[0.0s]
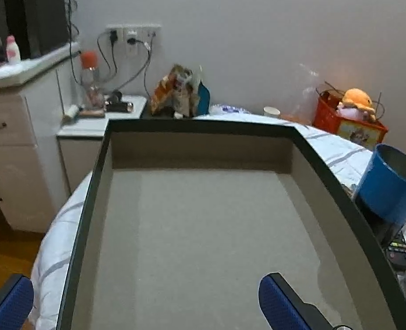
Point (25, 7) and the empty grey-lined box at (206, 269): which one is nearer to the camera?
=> the empty grey-lined box at (206, 269)
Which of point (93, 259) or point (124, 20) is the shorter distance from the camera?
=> point (93, 259)
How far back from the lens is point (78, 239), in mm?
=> 156 mm
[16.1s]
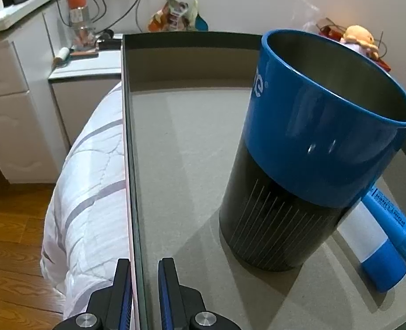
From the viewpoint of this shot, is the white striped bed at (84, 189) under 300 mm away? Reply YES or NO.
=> YES
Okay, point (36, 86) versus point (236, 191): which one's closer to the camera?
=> point (236, 191)
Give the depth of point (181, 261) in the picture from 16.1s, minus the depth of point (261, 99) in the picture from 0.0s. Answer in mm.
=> -1100 mm
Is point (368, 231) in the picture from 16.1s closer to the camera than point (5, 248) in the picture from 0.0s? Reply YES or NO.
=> YES
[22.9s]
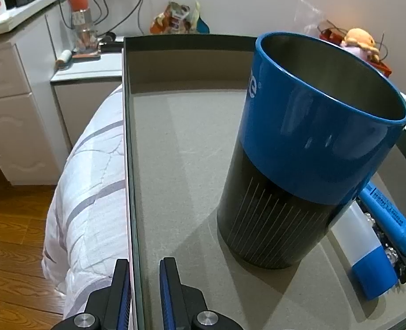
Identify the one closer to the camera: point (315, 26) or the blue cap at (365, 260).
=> the blue cap at (365, 260)
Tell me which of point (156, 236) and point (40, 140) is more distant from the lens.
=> point (40, 140)
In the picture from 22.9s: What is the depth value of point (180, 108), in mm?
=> 249 mm
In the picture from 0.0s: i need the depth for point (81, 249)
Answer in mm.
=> 158 mm
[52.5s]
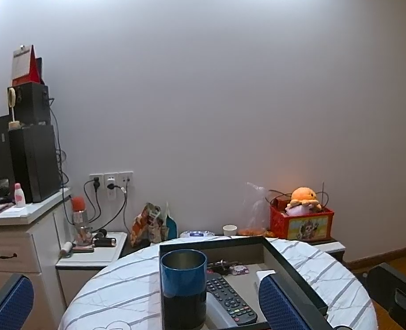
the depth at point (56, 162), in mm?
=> 1295 mm
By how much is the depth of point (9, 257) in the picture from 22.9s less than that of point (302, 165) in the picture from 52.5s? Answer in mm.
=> 770 mm
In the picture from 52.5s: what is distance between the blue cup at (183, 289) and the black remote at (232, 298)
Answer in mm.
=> 124 mm
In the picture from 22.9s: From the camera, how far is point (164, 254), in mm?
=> 148 mm
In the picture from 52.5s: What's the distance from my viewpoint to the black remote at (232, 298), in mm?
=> 416 mm
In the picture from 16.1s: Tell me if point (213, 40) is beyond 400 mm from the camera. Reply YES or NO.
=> NO
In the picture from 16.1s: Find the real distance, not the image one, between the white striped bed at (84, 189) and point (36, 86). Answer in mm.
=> 775 mm
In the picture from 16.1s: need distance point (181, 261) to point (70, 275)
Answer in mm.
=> 73 mm
